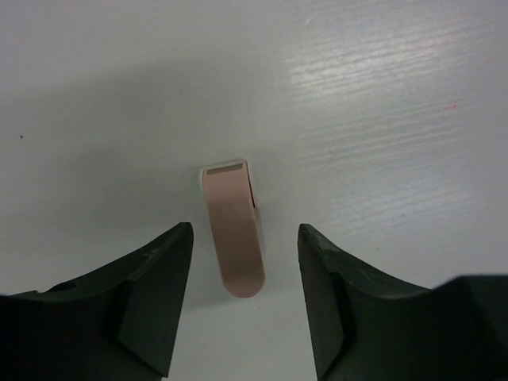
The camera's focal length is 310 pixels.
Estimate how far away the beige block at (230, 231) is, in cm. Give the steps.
Physical size ≈ 2.3 cm
Edge pixels: (212, 235), (258, 226)
Size in the image = √((258 - 212)² + (235 - 226)²) = 47 px
Depth = focal length × physical size / size in the image = 310 × 2.3 / 47 = 15.2 cm
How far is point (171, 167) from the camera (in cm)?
17.5
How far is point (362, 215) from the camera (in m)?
0.19
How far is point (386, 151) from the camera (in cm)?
17.4
